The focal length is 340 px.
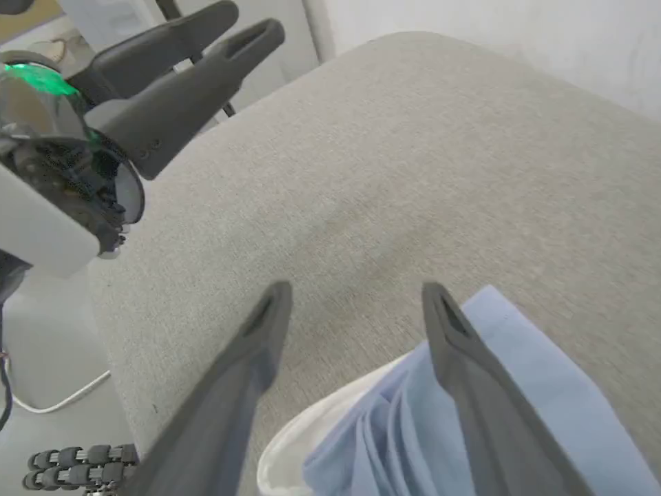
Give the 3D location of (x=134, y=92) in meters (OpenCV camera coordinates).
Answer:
(-0.074, -0.058, 0.132)

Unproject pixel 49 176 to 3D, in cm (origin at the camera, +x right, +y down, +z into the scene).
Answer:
(-9.3, -2.4, 11.6)

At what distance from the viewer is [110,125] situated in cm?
12.8

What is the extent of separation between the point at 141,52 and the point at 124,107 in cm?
2.1

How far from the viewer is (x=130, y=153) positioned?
136mm

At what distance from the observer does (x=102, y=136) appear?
127mm

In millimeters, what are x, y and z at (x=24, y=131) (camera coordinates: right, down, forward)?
(-93, -36, 107)

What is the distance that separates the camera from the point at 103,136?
127 millimetres

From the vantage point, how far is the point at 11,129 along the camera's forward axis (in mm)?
105

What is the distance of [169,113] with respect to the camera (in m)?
0.142

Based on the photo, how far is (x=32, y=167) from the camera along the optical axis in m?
0.111

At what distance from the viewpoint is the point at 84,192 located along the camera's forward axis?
12.9 cm

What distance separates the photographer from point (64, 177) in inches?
4.78

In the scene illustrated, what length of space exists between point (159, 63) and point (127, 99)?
0.019m
